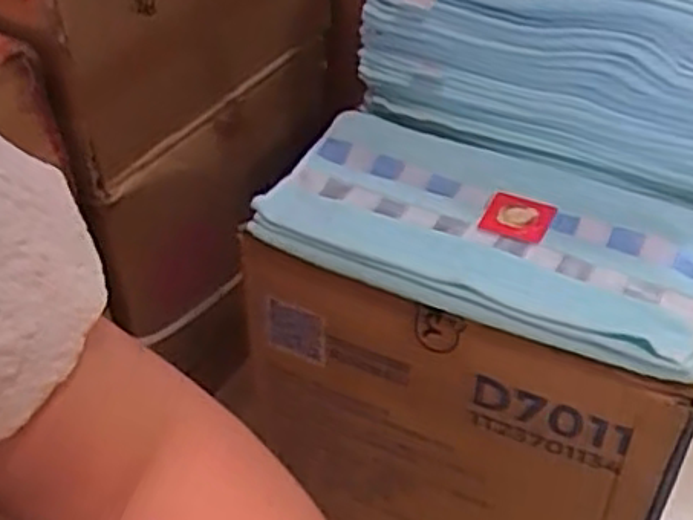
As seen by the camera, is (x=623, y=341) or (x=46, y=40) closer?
(x=623, y=341)

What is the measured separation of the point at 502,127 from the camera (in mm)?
751

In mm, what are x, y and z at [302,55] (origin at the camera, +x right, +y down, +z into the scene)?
(-51, -236, 1013)

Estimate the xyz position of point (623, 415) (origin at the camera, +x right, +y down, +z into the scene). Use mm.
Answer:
(191, 107, 598)

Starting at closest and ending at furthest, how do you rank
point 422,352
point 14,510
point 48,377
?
point 48,377 → point 14,510 → point 422,352

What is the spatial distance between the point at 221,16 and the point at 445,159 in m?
0.290

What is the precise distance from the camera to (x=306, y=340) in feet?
2.337

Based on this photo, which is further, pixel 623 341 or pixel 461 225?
pixel 461 225

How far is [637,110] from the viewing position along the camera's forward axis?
682 mm

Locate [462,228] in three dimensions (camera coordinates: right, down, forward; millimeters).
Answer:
(88, -24, 662)

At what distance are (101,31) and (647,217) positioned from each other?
0.470 m

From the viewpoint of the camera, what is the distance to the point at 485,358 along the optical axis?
2.068ft

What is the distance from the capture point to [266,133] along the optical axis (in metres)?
1.001

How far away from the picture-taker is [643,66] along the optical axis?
65.9cm

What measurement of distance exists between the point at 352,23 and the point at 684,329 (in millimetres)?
624

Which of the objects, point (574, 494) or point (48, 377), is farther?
point (574, 494)

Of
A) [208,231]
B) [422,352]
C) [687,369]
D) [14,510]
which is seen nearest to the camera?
[14,510]

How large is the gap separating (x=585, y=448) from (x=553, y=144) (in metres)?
0.257

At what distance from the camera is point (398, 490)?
776 mm

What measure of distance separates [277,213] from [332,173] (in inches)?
2.78

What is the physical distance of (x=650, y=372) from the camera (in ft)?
1.856

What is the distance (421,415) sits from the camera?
2.285ft

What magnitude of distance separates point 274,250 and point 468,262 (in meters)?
0.152
